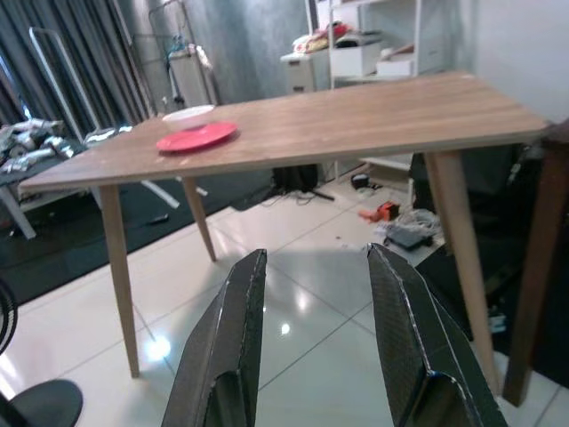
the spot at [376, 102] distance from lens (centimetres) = 87.2
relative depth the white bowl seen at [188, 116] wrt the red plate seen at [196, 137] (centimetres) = 13.3
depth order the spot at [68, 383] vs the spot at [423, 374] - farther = spot at [68, 383]
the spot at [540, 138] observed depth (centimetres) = 56.2
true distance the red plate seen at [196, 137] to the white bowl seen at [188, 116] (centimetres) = 16.6
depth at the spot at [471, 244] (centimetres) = 79.1
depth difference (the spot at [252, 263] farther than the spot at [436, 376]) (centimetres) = 3.9
